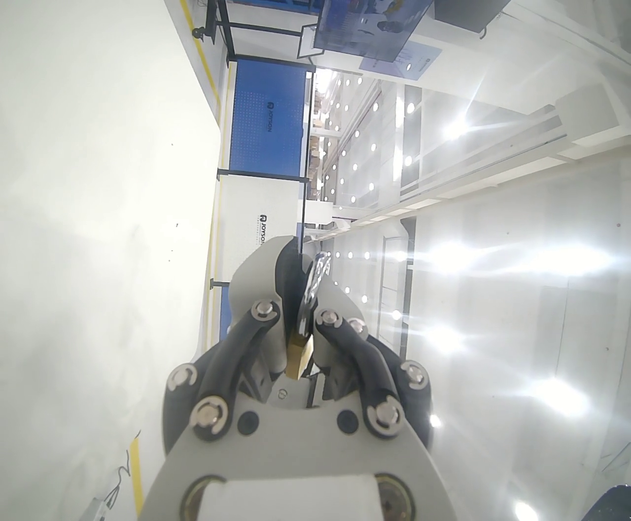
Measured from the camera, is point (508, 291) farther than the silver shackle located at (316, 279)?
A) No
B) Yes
B
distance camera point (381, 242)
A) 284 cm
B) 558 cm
B
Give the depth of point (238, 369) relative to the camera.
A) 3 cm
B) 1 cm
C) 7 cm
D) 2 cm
C
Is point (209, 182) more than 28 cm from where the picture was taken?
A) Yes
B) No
A
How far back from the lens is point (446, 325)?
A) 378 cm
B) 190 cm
A
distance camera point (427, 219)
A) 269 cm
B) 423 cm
B
